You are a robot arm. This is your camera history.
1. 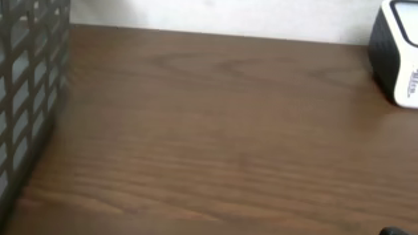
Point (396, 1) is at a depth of 20.6 inches.
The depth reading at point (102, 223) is 12.2 inches.
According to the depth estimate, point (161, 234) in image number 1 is 12.1 inches from the camera.
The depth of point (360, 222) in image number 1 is 13.5 inches.
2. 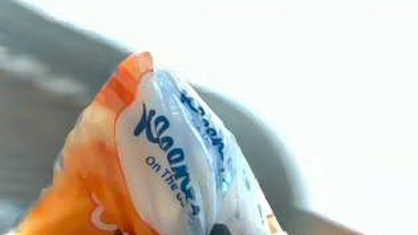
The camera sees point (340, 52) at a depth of 17.6 inches.
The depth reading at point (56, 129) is 13.8 inches.
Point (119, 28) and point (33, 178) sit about 7.7 inches from each other.
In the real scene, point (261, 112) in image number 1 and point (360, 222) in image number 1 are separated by 6.0 inches, point to point.
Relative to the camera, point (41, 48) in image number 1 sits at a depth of 11.5 inches.
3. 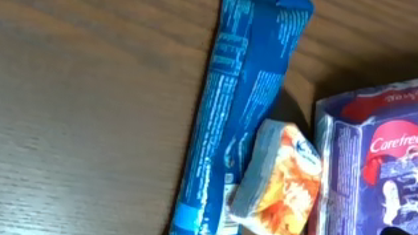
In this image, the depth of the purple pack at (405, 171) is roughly 11.9 inches.
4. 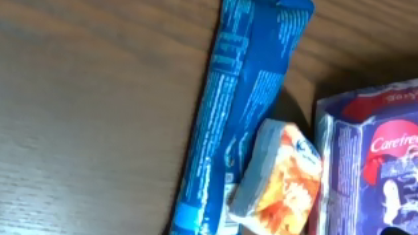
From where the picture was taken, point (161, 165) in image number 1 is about 14.5 inches away.
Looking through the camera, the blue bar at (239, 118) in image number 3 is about 11.2 inches away.
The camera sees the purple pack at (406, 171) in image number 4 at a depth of 12.0 inches.
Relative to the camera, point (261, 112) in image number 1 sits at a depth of 18.0 inches.
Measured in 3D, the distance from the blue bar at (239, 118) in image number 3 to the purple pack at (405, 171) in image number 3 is 4.6 inches.
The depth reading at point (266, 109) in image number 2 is 20.6 inches.
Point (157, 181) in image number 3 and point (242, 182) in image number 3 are 2.3 inches apart.
